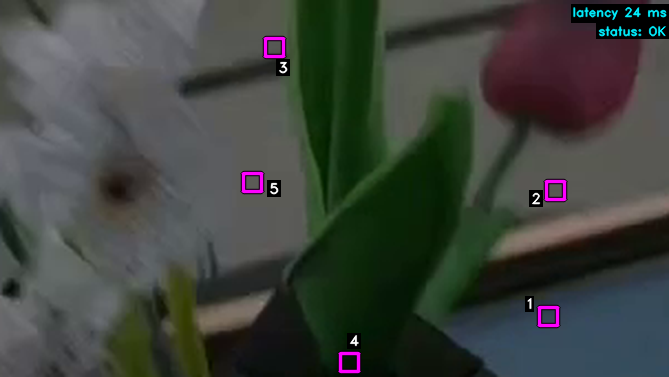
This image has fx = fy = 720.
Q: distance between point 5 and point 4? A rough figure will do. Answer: Best guess: 1.5 meters.
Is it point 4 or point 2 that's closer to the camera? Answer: Point 4 is closer.
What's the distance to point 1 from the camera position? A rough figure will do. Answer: It's about 0.4 meters away.
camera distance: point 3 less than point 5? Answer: No.
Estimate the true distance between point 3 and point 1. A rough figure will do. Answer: It comes to 1.4 meters.
